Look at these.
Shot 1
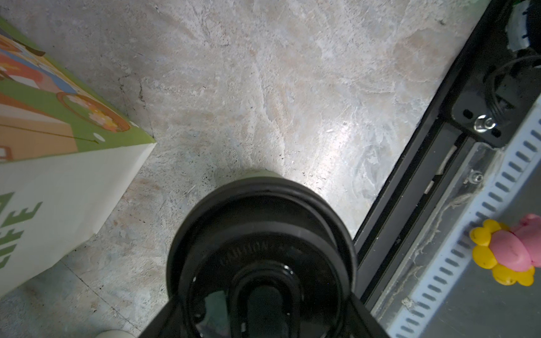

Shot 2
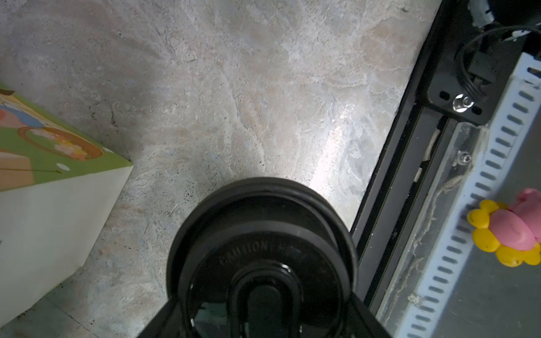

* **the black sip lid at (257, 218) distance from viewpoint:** 8cm.
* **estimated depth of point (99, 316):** 20cm.
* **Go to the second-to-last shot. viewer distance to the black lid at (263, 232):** 7cm.
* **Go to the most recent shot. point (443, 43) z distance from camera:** 20cm.
